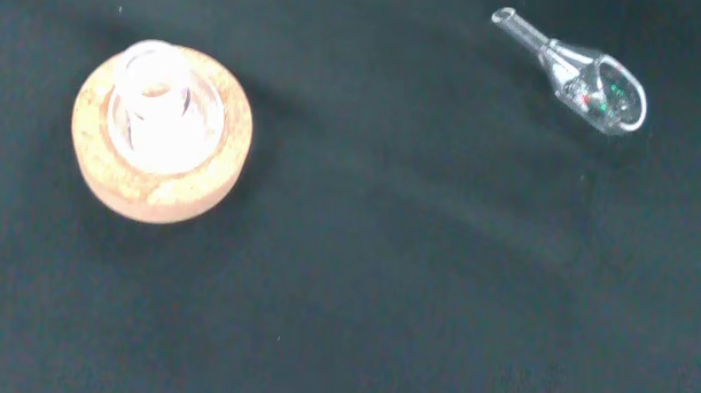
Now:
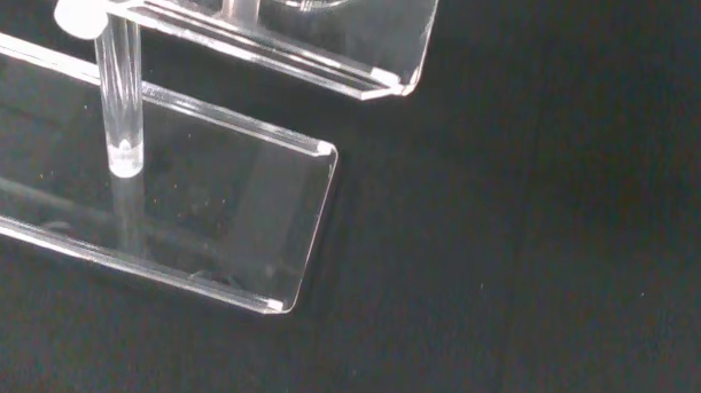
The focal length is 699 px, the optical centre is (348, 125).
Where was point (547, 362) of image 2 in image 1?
[662, 20]
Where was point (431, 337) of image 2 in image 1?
out of view
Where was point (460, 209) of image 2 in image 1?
out of view
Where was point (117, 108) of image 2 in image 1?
out of view
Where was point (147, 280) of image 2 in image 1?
out of view
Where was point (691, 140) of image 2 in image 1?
out of view
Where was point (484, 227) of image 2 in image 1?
out of view
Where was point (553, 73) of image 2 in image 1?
out of view
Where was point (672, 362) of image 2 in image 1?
out of view
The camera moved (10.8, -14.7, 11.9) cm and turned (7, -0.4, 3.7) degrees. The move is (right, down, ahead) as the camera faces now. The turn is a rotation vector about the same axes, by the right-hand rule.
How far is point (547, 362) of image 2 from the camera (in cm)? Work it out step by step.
Match in image 1: (662, 20)
Lens distortion: small
With the camera's turn undone = (662, 20) rotated by (-7, 0.4, -3.7) degrees = (659, 86)
Parallax in y = 86 − 362 = -276 px
Pixels from centre = 86 − 125 = -39 px
Depth = (focal length × move down − pixels from centre × move ahead) / parallax = (699 × (-14.7) − (-39) × 11.9) / (-276) = (-10275.3 − (-464.1)) / (-276) = -9811.2 / (-276) = 35.5 cm
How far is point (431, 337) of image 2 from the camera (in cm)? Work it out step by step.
Match in image 1: out of view, so can't triangulate
Estimated depth ≈ 35.0 cm
